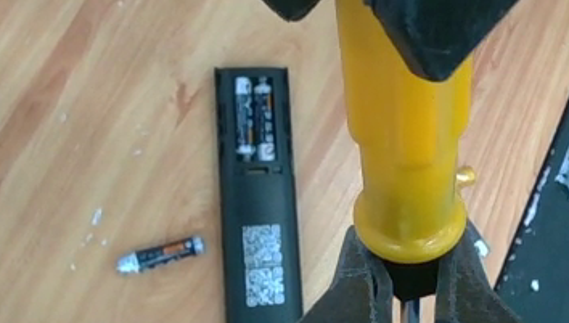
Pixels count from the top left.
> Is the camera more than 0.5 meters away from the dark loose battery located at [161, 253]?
No.
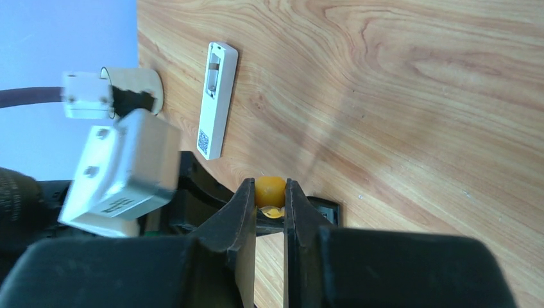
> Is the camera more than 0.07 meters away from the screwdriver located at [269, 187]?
Yes.
